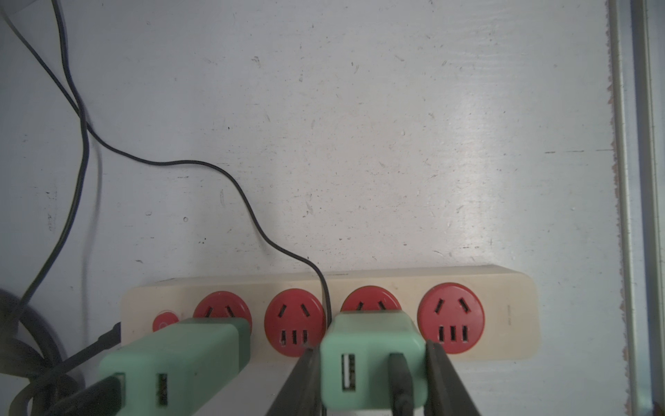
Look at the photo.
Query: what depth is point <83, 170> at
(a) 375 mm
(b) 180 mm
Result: b
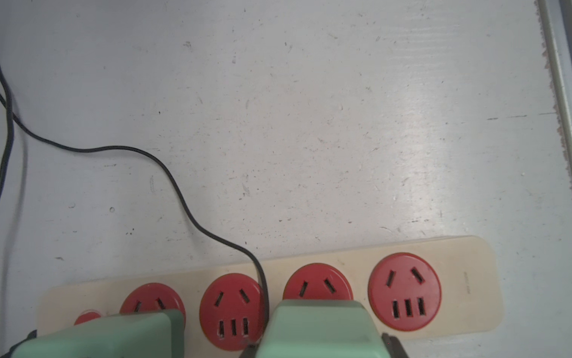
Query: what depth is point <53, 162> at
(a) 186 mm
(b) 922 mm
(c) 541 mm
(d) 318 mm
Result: a
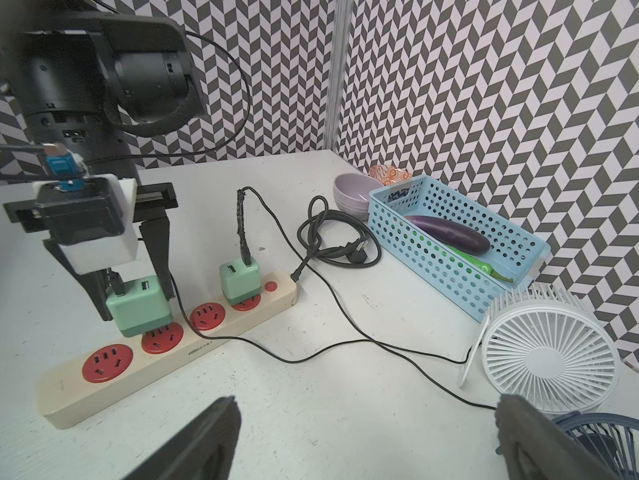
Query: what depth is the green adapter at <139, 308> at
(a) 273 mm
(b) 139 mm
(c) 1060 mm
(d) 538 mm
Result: a
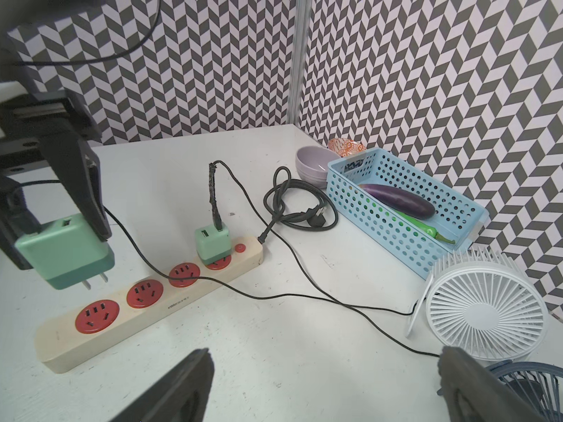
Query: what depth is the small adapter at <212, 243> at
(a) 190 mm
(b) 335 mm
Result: b
